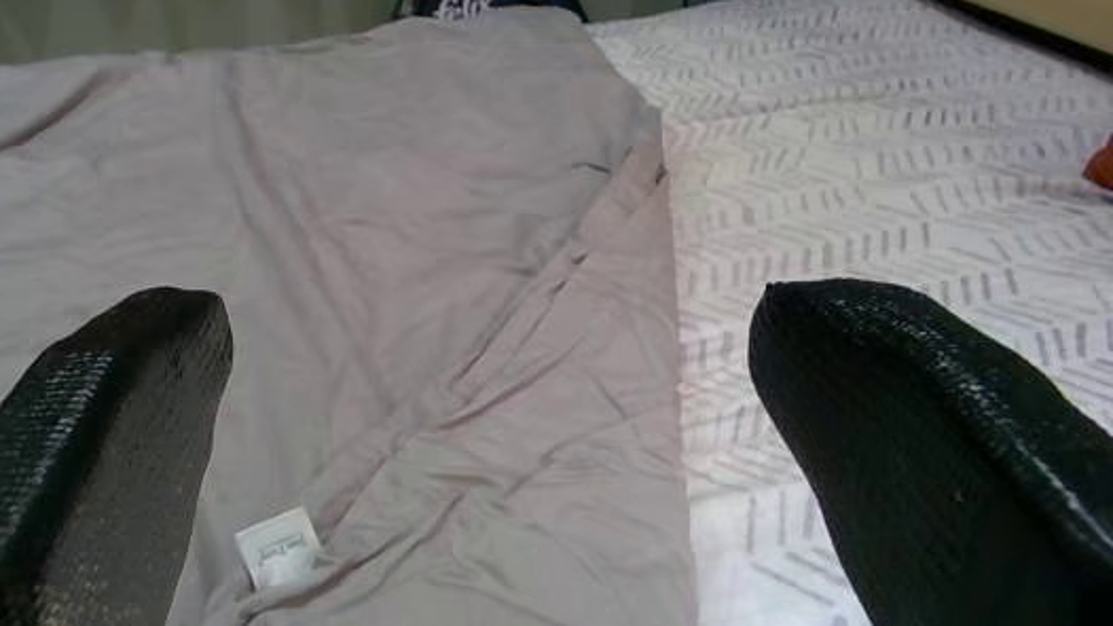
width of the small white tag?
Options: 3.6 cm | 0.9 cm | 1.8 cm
3.6 cm
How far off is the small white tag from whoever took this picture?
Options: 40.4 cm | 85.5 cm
40.4 cm
